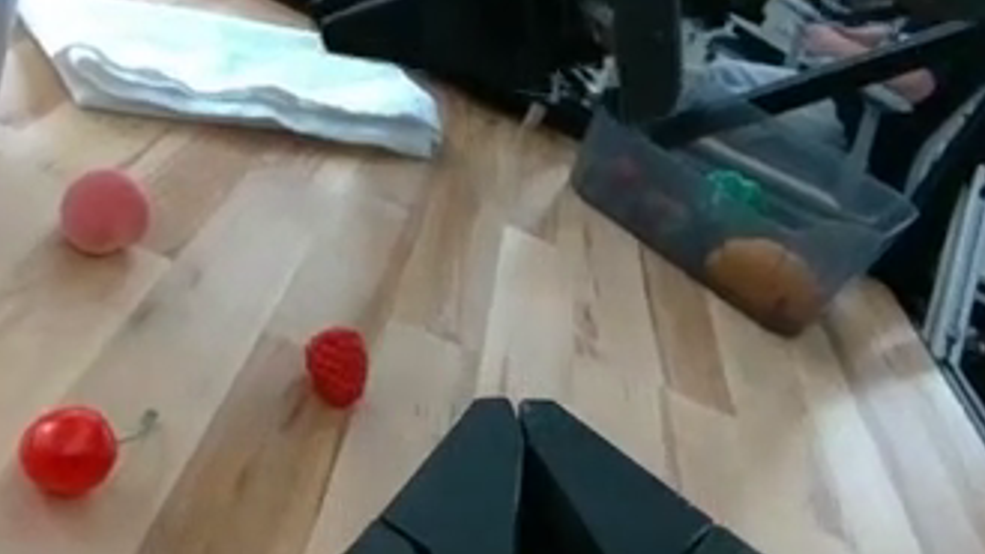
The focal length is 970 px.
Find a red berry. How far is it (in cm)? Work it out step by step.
Location: (333, 351)
Edge pixels: (336, 327), (336, 405)
Size in pixels = 405 − 327 = 78 px
Physical size ≈ 2.8 cm
Distance from the camera = focal length × physical size / size in pixels = 970 × 2.8 / 78 = 34.8 cm
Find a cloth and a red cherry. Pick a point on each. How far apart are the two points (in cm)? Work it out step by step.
Cloth: pixel (160, 61), depth ≈ 50.6 cm
Red cherry: pixel (67, 450), depth ≈ 26.2 cm
Gap across the image ≈ 16.7 cm
Depth gap = 50.6 − 26.2 = 24.4 cm
Distance = √(gap across the image² + depth gap²) = √(16.7² + 24.4²) = 29.6 cm
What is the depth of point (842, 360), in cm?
59.2
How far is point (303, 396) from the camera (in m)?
0.35
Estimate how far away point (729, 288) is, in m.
0.60
